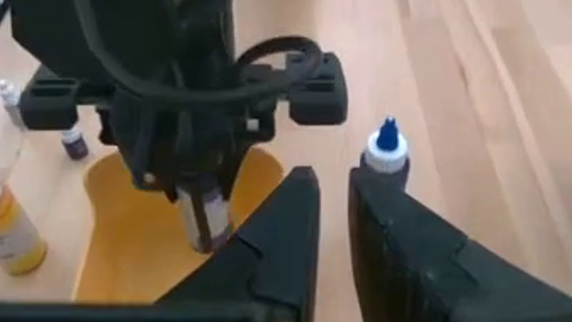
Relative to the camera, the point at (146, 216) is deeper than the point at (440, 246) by thirty-five centimetres.
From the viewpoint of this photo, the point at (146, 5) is nineteen centimetres away.
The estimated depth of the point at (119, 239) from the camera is forty-two centimetres.
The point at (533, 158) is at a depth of forty-eight centimetres.
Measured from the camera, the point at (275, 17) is sixty-two centimetres away.
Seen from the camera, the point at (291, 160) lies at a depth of forty-nine centimetres.
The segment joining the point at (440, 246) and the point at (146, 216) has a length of thirty-seven centimetres.
